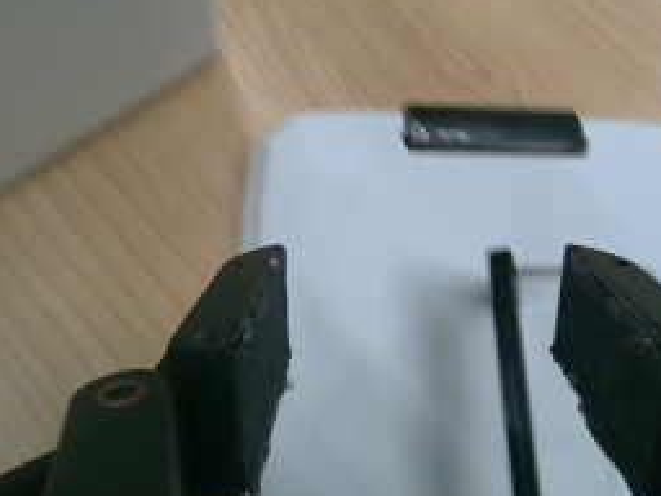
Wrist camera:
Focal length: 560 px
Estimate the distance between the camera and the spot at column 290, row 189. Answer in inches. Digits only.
7.6
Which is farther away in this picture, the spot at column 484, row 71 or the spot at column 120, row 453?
spot at column 484, row 71
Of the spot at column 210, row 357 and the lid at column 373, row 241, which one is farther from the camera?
lid at column 373, row 241
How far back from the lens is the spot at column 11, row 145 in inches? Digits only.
7.8
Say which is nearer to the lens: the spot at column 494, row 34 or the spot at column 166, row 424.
spot at column 166, row 424
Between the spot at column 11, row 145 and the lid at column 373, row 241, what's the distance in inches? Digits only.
4.9
